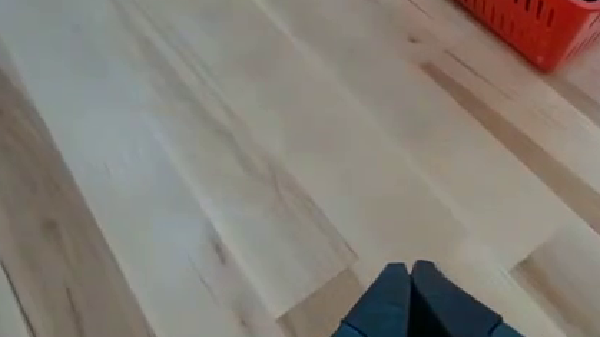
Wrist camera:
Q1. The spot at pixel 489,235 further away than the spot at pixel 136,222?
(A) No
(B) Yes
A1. (A) No

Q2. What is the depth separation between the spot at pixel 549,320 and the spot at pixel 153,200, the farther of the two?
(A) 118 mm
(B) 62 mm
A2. (B) 62 mm

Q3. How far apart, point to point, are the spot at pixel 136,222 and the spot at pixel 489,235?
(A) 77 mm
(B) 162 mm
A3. (B) 162 mm

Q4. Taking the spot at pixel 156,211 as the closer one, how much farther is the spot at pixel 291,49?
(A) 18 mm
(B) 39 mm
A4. (B) 39 mm

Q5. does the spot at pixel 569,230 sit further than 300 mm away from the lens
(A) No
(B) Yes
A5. (A) No

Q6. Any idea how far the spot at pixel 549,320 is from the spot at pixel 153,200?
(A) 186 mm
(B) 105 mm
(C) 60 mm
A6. (A) 186 mm

